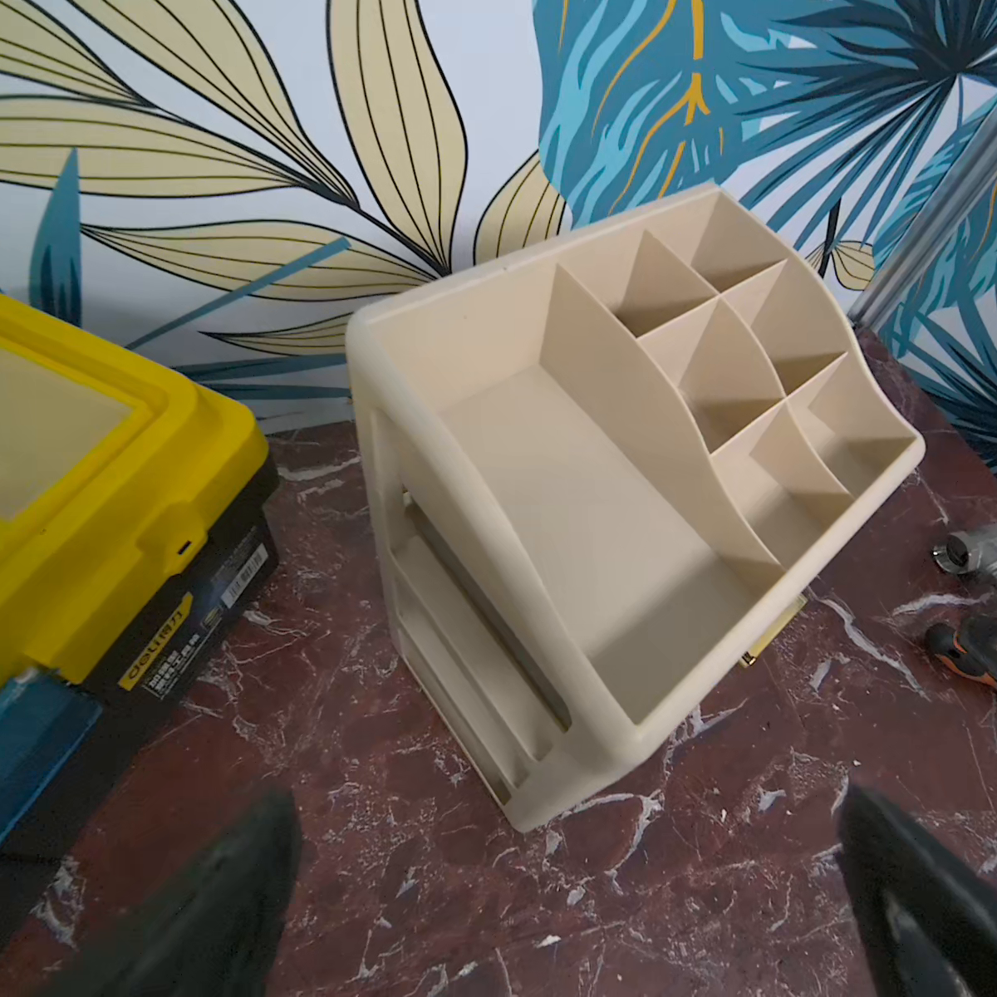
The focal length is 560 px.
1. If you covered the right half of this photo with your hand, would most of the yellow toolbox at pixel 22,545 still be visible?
Yes
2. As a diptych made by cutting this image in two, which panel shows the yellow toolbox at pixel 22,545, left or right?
Left
